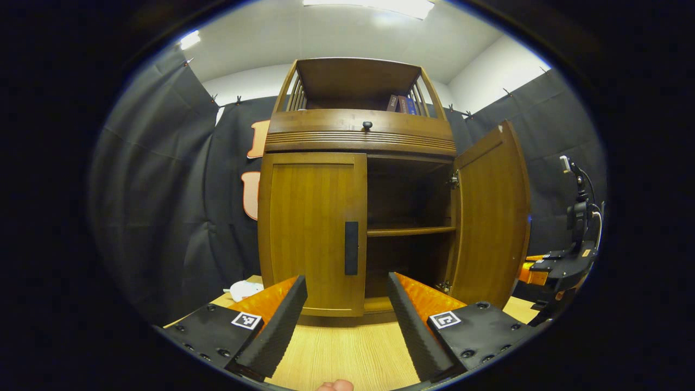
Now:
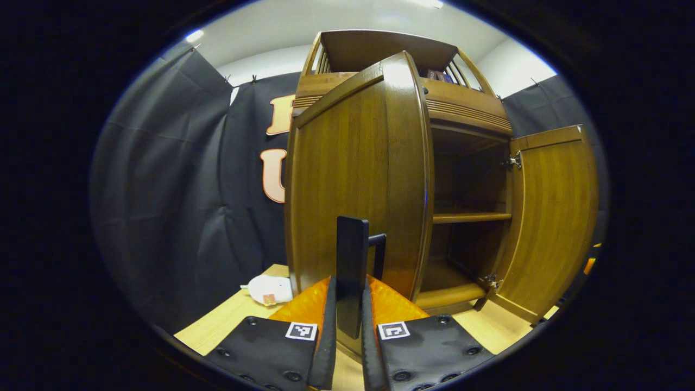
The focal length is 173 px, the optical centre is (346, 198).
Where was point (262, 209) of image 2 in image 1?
[242, 226]
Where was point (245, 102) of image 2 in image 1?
[229, 124]
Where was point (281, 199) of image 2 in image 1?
[256, 217]
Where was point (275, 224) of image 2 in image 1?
[252, 239]
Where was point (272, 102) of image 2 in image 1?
[253, 126]
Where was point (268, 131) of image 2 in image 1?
[249, 154]
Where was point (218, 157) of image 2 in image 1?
[203, 176]
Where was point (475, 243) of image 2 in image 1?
[430, 254]
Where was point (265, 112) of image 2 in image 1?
[247, 135]
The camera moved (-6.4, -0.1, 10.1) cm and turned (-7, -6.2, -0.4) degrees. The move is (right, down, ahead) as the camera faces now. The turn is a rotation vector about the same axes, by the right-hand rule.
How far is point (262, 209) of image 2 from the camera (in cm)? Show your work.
Match in image 1: (242, 226)
Lens distortion: too large to triangulate
Depth ≈ 94.4 cm
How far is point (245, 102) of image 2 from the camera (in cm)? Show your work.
Match in image 1: (229, 124)
Lens distortion: too large to triangulate
Depth ≈ 87.6 cm
